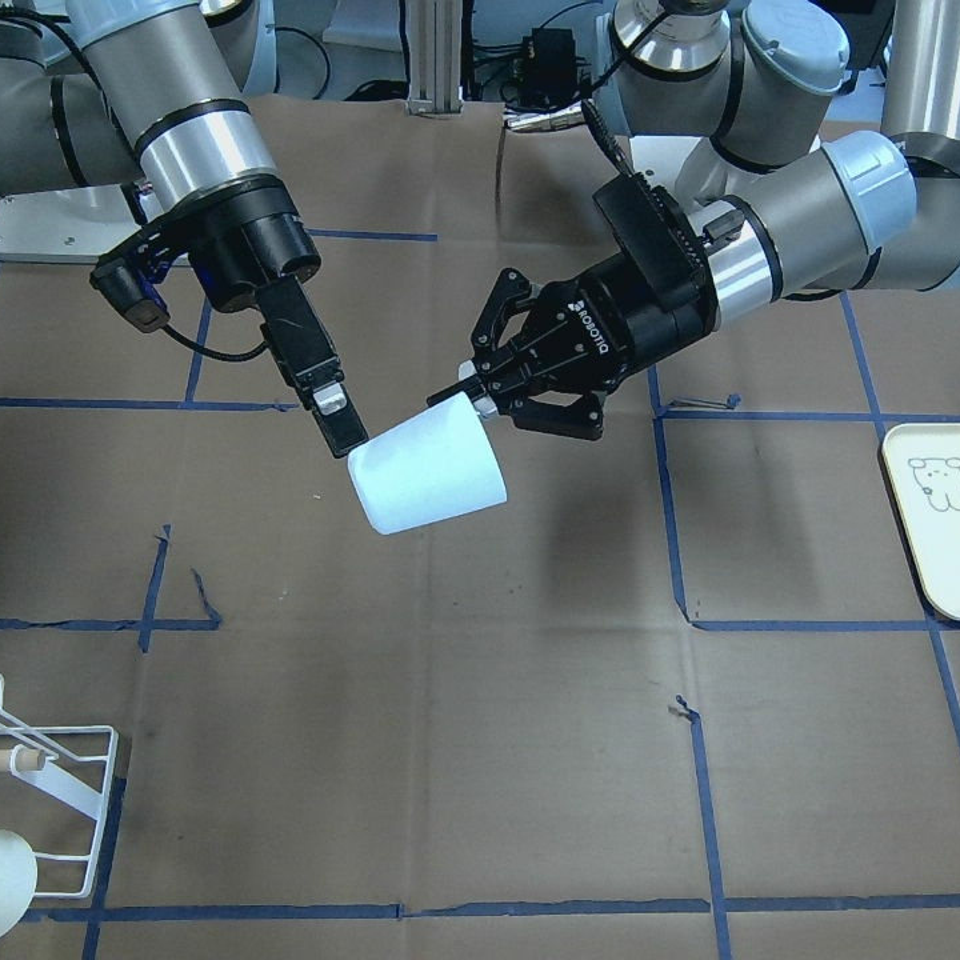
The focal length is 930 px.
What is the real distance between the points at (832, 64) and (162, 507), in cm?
79.6
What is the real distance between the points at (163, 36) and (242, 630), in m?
0.49
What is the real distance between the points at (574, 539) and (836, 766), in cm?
30.7
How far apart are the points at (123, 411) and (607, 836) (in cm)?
62.7
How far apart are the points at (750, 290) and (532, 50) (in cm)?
191.0
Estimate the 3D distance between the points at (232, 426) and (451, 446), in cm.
45.7
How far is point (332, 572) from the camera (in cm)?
87.1
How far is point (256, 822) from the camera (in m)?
0.76
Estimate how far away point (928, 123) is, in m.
0.66
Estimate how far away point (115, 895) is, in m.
0.73
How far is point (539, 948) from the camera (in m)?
0.72
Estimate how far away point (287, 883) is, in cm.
73.8
